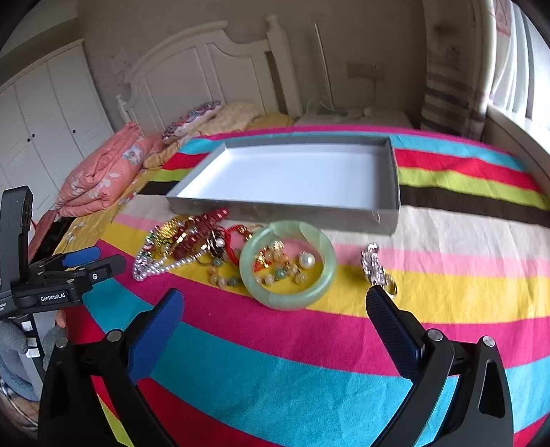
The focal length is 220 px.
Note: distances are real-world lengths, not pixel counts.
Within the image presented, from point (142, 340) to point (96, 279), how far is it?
12.5cm

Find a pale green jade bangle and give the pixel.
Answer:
(289, 265)

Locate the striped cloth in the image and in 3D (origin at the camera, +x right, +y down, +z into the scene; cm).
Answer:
(309,366), at (2.4, 9.8, 12.5)

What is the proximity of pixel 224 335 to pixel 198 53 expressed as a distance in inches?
54.35

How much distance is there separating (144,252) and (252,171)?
0.20 metres

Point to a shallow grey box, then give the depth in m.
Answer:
(274, 208), 0.218 m

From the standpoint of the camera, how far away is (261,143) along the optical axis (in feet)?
1.19

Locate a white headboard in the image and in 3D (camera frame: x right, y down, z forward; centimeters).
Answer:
[217, 65], at (-32.1, -88.8, 96.0)

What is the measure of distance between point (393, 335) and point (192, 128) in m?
1.08

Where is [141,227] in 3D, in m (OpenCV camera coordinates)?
(-0.216, 0.006, 0.307)

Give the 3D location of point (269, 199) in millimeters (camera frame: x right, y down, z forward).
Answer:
(-6, -30, 269)

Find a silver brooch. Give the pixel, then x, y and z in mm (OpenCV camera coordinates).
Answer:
(373, 265), at (78, 33, 159)

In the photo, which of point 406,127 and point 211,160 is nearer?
point 211,160

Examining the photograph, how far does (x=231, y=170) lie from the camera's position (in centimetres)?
35.1

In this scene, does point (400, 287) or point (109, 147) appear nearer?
point (400, 287)

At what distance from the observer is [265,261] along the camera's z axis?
19.7cm

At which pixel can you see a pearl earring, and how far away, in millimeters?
(306, 260), 181 millimeters

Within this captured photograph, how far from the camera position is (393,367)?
0.354ft

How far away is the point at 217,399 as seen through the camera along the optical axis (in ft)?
0.38

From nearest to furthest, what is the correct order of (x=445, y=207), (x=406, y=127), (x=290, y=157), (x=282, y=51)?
(x=445, y=207) → (x=290, y=157) → (x=406, y=127) → (x=282, y=51)

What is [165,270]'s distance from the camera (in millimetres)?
220

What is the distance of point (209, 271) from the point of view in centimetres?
20.7

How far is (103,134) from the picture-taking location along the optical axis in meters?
1.59
